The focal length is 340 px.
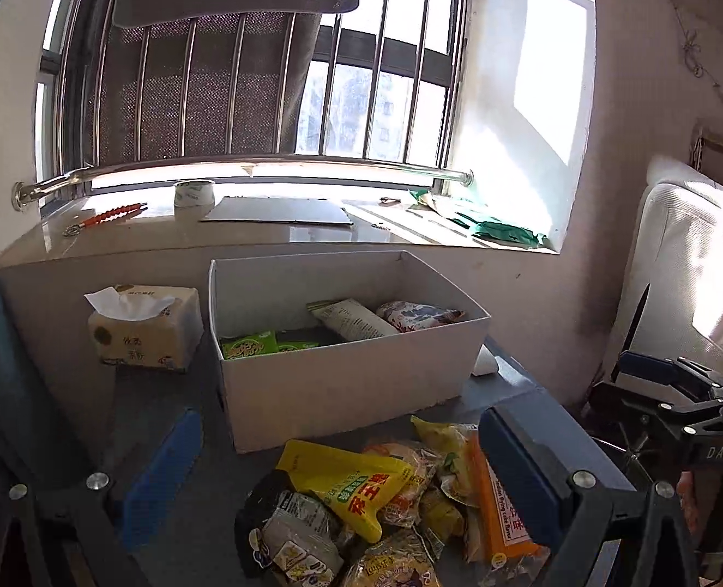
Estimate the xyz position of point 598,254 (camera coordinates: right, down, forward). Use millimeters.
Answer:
(677, -121, 779)

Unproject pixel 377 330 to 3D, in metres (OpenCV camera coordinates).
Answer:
(0.020, 0.048, 0.433)

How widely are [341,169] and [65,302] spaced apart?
0.842 metres

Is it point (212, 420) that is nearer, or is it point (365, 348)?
point (365, 348)

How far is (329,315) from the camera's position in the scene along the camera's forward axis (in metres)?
0.464

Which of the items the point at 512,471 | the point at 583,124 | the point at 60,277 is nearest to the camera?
the point at 512,471

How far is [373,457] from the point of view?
267mm

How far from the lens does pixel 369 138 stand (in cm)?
88.0

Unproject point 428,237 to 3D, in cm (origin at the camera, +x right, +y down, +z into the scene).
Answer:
(12.6, -10.6, 61.8)

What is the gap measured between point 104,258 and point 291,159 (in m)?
0.583

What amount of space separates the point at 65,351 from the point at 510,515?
2.225 feet

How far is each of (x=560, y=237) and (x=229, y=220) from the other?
0.742 metres

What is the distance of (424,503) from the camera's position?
23.4 cm

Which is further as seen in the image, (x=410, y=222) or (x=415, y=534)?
(x=410, y=222)

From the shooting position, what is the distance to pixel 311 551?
0.560 feet

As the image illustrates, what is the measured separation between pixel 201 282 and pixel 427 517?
0.424 meters

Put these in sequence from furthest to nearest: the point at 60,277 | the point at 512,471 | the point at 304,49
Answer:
1. the point at 304,49
2. the point at 60,277
3. the point at 512,471

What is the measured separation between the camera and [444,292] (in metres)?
0.435

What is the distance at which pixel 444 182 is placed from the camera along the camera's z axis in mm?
1139

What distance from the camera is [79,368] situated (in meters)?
0.430

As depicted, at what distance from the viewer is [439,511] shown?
0.225 m

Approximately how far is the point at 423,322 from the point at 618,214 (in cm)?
79.0

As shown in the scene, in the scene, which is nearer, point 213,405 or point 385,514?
point 385,514
